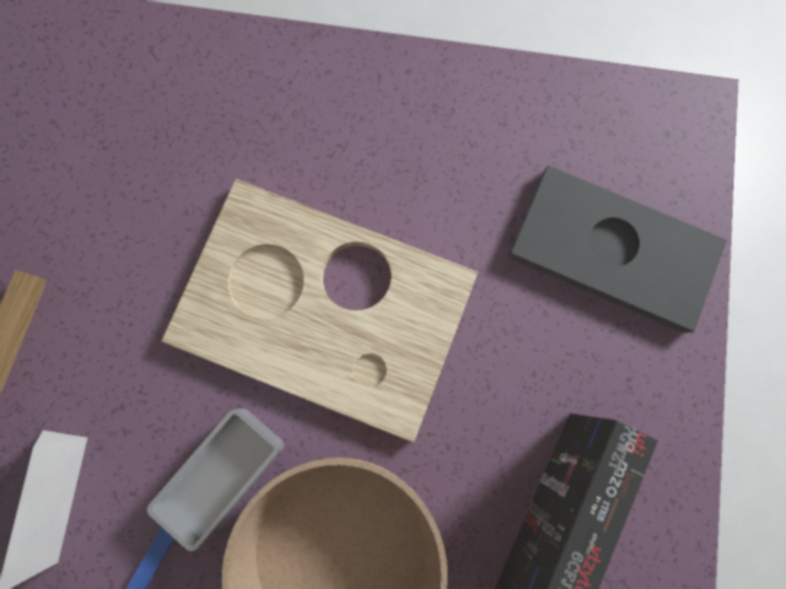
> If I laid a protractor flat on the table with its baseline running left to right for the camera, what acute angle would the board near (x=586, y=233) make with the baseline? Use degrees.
roughly 24 degrees
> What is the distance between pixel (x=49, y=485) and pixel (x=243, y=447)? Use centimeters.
roughly 11.9cm
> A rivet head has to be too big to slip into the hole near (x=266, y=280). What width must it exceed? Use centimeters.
roughly 5.3cm
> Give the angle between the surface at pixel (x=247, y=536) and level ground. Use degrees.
roughly 82 degrees
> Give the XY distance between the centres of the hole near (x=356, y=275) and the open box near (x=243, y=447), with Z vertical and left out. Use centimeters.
roughly 16.4cm
